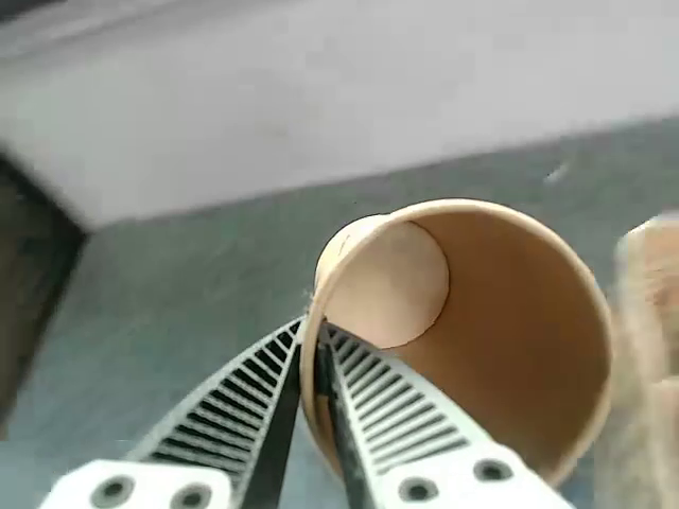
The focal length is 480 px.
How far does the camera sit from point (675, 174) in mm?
408

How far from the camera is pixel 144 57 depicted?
0.490 meters

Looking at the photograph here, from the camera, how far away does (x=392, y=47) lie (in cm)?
46.3

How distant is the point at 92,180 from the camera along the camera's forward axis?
2.142ft

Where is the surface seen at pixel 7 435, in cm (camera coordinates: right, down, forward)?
(-34.1, 18.6, 49.2)

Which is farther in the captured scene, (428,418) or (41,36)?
(41,36)

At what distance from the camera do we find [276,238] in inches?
20.38

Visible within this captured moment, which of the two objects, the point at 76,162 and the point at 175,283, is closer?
the point at 175,283

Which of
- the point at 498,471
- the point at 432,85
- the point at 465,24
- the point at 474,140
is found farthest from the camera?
the point at 474,140

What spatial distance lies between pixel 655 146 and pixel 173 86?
47.6cm

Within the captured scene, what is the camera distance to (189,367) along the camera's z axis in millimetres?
467

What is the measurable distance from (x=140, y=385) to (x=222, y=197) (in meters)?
0.245

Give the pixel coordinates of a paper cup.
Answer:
[467,339]

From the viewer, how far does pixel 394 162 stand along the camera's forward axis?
585 mm

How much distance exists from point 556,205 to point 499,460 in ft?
1.312

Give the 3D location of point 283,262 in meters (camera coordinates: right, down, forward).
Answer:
(-0.057, 0.008, 0.497)

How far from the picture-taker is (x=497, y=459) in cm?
7.6

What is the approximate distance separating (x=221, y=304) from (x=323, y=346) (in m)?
0.394
